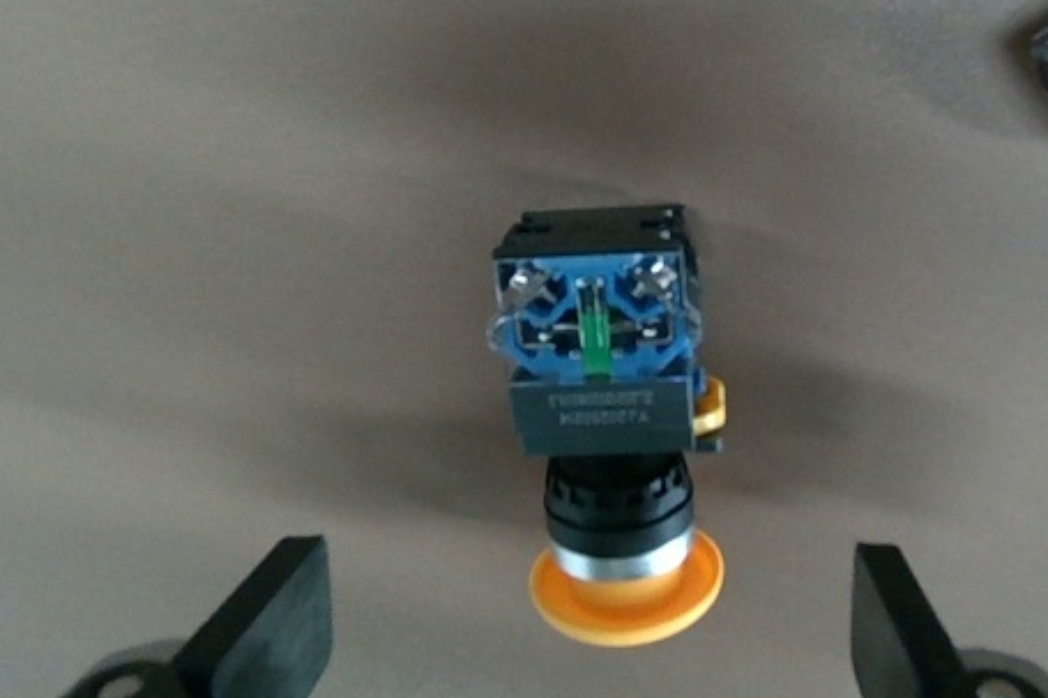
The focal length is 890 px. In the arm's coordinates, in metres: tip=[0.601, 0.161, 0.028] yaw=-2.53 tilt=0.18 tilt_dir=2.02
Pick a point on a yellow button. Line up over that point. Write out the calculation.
Yellow button: pixel (606, 420)
Spot straight below the gripper: (599, 559)
Error right in the picture ≈ 0.001 m
Error up in the picture ≈ 0.028 m
Picture right, in the arm's axes = (cos(yaw), sin(yaw)) = (cos(-2.53), sin(-2.53)) = (-0.819, -0.574)
Picture up, in the arm's axes = (-sin(yaw), cos(yaw)) = (0.574, -0.819)
Move = error right · picture right + error up · picture up = 0.001 · (-0.819, -0.574) + 0.028 · (0.574, -0.819) = (0.015, -0.024) m
New position = tip + move = (0.601, 0.161) + (0.015, -0.024) = (0.616, 0.137) m
Distance to move = √(0.015² + (-0.024)²) = 0.028 m
Lined up before the move (within 0.02 m)? 0.028 ≥ 0.02, so no
